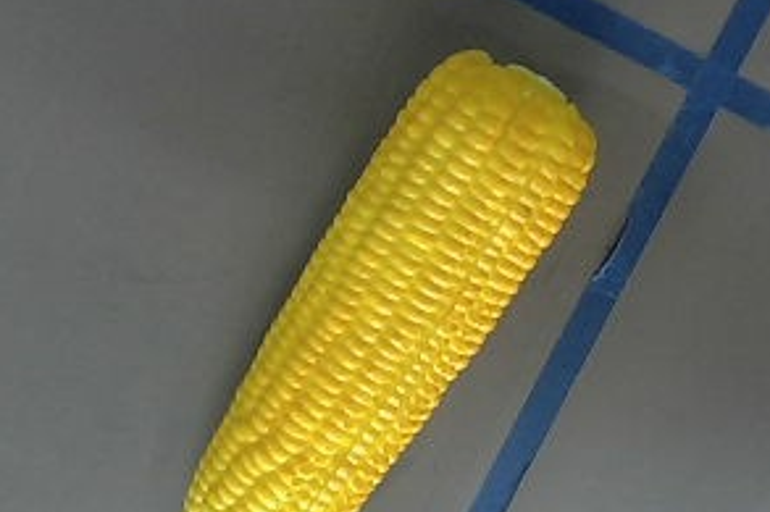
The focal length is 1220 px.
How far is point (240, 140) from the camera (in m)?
0.342
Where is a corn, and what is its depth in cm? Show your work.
Pixel: (476, 171)
Edges: (280, 315), (430, 411)
Apparent size = √((430 − 280)² + (411 − 315)²) = 178 px
True size ≈ 4.6 cm
Distance from the camera = focal length × true size ÷ apparent size = 1220 × 4.6 ÷ 178 = 31.5 cm
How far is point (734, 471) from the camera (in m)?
0.355
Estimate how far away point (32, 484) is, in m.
0.355
